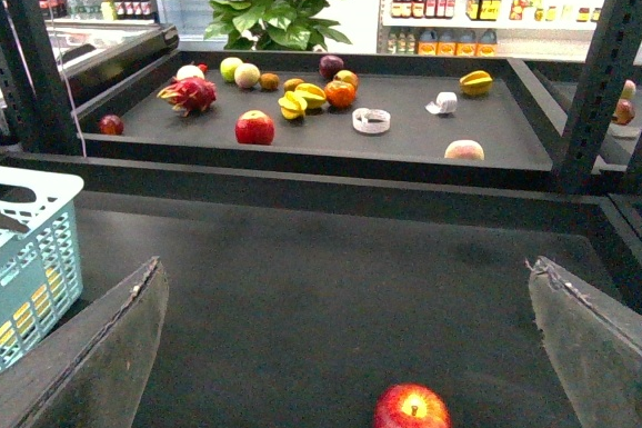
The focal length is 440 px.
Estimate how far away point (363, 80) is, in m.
1.464
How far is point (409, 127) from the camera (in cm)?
115.9
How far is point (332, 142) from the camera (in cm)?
110.1
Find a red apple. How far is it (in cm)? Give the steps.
Position in the image: (412, 409)
Endpoints: (375, 406), (447, 406)
Size in the image = 447 - 375 = 72 px
Physical size ≈ 7.5 cm
Depth = focal length * physical size / size in the image = 440 * 7.5 / 72 = 45.8 cm
